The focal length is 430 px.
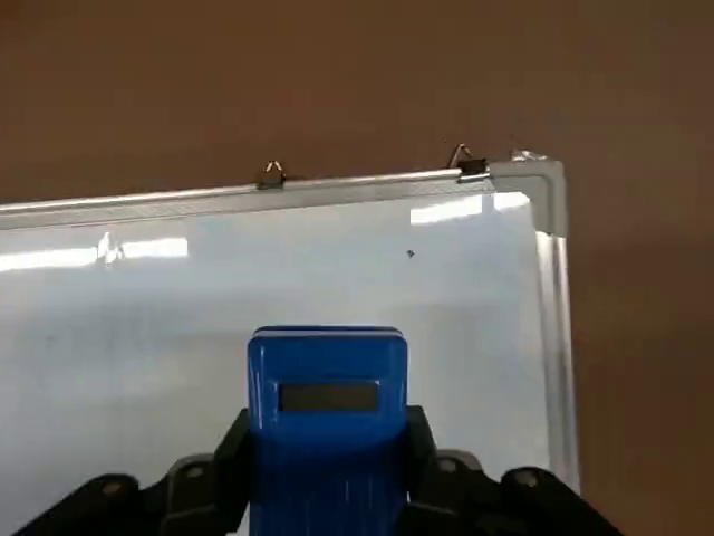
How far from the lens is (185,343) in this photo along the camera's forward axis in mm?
257

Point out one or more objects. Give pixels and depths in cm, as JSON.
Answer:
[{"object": "eraser", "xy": [326, 415], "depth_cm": 12.7}]

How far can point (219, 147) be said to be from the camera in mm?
265

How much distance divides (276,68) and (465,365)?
8.46 inches

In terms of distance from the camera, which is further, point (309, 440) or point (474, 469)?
point (309, 440)

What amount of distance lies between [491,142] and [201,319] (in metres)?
0.207

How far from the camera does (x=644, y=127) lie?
269 mm

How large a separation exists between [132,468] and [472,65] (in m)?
0.324

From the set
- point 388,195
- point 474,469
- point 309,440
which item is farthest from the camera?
point 388,195

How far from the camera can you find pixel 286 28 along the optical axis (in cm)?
26.3

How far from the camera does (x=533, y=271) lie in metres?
0.258

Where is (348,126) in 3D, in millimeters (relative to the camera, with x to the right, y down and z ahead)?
(-6, -88, 266)

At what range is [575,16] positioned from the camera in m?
0.267

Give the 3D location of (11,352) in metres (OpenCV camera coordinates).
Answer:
(-0.208, 0.049, 0.257)

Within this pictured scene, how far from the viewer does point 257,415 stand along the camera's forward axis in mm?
127

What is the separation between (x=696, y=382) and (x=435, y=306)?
178mm

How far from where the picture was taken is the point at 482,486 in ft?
0.339
